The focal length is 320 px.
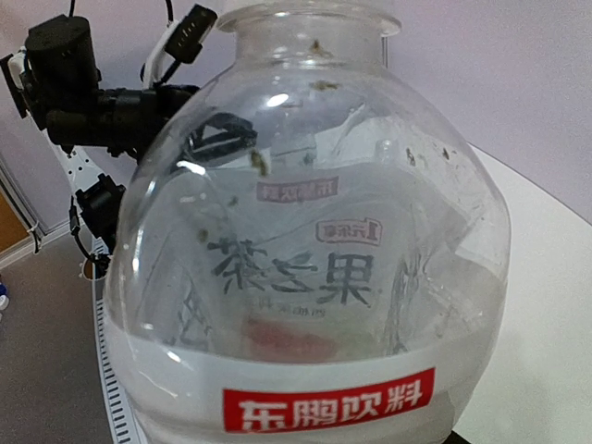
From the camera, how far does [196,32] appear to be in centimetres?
23.7

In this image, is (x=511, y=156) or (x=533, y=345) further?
(x=511, y=156)

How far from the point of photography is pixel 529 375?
27.4 centimetres

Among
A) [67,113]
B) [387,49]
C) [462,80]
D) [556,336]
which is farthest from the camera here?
[387,49]

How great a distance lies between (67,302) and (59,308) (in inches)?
0.82

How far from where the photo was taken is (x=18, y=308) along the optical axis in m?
0.487

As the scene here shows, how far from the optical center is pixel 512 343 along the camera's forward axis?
31.1 centimetres

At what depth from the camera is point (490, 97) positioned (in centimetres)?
55.0

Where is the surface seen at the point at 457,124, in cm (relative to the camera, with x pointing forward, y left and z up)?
(67.3, -40.7, 23.7)

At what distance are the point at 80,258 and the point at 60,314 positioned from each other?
0.460 feet

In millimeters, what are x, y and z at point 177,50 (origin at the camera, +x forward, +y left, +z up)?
(240, 98, 151)

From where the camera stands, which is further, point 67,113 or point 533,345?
point 533,345

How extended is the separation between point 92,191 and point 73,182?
0.036m

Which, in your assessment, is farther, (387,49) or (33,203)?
(387,49)

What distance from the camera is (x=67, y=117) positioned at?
0.765 feet

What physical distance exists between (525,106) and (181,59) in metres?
0.618

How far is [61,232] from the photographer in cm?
65.0

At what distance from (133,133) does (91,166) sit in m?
0.250

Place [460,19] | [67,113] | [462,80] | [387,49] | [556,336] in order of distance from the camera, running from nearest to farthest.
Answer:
[67,113]
[556,336]
[460,19]
[462,80]
[387,49]

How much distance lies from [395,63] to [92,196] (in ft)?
2.556

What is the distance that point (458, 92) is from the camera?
2.046ft

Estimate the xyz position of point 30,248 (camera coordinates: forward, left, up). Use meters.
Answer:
(0.629, 0.661, -0.067)

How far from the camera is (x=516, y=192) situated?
0.496 metres
